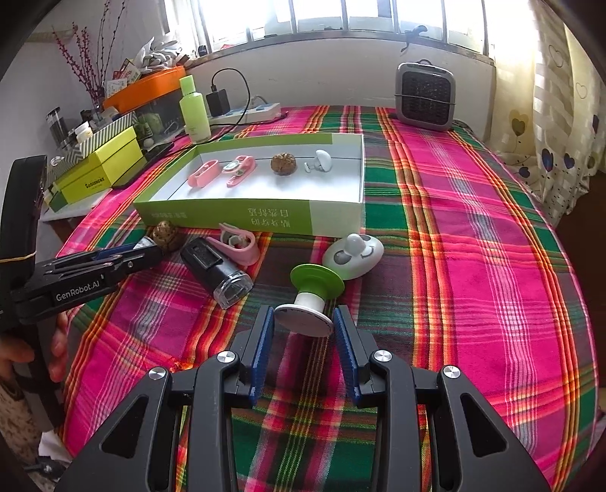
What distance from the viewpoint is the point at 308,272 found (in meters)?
0.129

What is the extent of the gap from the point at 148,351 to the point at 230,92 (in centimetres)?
74.0

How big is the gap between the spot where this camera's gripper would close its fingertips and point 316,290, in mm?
18

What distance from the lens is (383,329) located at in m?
0.130

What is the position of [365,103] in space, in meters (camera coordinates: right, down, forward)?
(0.182, -0.426, 0.542)

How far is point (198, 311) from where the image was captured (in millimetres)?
154

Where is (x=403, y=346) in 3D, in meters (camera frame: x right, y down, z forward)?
(0.061, 0.055, 0.121)

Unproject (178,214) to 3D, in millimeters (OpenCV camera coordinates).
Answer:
(-119, -39, 203)

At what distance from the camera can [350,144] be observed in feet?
0.846

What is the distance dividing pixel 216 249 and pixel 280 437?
0.442 feet

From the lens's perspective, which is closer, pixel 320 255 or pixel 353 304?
pixel 353 304

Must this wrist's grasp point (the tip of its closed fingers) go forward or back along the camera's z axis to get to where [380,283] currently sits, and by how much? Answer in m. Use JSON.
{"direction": "forward", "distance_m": 0.023}

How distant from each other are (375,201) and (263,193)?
11.6 centimetres

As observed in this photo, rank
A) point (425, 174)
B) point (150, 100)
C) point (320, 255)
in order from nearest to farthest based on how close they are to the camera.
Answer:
1. point (320, 255)
2. point (425, 174)
3. point (150, 100)

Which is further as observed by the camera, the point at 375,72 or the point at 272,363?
the point at 375,72

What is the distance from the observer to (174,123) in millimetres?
571

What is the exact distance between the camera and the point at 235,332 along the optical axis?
0.141 metres

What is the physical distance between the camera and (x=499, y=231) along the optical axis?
16.7cm

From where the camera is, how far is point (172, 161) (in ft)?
1.230

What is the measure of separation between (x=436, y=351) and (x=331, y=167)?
22.2cm

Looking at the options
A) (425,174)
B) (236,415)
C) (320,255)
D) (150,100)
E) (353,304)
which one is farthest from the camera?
(150,100)

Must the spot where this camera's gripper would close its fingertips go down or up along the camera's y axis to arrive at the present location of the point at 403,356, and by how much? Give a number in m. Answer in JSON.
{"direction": "down", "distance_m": 0.023}

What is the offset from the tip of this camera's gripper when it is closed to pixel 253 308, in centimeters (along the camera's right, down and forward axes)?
(-3.3, 0.0, 2.3)

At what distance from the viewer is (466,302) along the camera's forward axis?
5.12 inches

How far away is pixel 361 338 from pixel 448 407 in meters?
0.047

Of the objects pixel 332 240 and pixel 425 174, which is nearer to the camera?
pixel 332 240

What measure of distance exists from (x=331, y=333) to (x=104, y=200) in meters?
0.492
